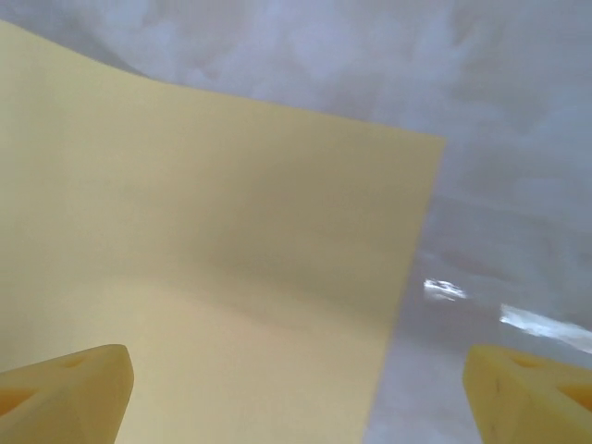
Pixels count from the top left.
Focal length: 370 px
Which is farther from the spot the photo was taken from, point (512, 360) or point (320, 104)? Point (320, 104)
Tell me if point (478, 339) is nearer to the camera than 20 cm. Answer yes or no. Yes
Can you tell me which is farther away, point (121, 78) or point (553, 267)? Point (121, 78)
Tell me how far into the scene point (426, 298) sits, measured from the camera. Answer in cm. ~11.8 cm
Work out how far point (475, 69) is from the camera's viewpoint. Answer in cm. ~11.7 cm
